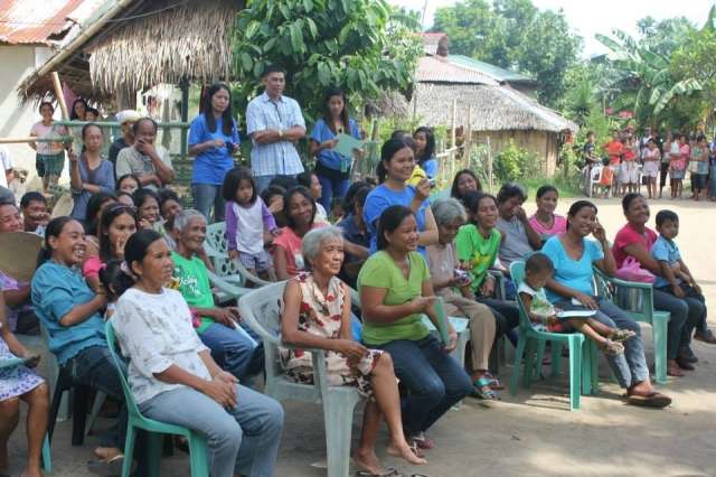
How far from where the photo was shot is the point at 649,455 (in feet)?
17.4

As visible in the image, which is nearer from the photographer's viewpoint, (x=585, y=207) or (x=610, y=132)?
(x=585, y=207)

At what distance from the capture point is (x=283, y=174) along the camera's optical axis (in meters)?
8.23

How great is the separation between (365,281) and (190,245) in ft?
3.50

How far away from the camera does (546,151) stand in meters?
32.1

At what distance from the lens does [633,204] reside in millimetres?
7273

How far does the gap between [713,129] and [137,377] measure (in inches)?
1219

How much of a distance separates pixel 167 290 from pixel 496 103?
95.6 ft

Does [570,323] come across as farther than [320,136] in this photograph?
No

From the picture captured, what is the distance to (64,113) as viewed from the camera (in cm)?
1077

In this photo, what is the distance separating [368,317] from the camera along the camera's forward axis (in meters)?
4.98

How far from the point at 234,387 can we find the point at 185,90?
10.6 metres

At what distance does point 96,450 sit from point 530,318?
310 centimetres

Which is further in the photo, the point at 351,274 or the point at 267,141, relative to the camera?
the point at 267,141

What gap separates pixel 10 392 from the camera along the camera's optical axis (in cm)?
420

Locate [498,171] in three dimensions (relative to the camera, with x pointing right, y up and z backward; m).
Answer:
(4.16, 1.97, -27.48)

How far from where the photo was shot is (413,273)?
16.7 ft

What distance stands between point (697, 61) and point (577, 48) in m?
25.0

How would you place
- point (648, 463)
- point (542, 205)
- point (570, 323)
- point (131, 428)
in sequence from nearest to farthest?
1. point (131, 428)
2. point (648, 463)
3. point (570, 323)
4. point (542, 205)

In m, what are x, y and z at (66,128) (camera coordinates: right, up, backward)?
(-2.75, 1.04, -8.75)

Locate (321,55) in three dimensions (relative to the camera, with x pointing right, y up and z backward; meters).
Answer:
(-0.37, 1.85, -9.38)

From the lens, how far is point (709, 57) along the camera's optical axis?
29484mm

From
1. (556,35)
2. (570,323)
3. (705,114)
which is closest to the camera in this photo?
(570,323)
